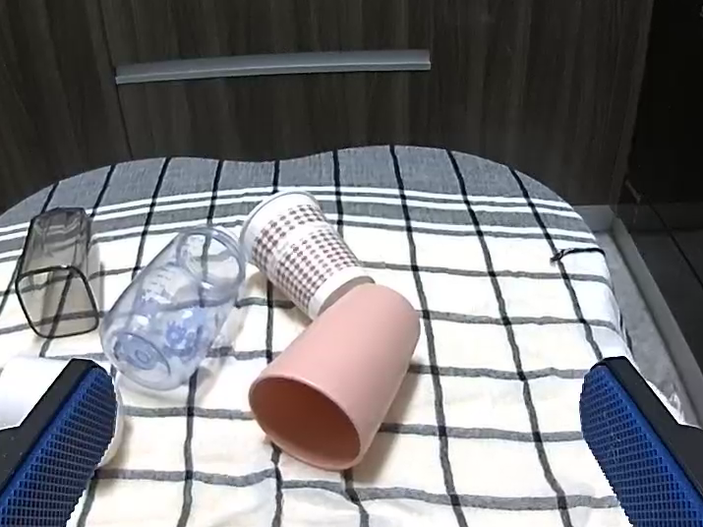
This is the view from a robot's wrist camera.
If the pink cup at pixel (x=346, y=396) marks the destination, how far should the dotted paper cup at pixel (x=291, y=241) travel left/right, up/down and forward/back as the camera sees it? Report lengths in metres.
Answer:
0.039 m right; 0.071 m down; 0.127 m back.
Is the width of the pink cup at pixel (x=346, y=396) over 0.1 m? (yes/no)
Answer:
No.
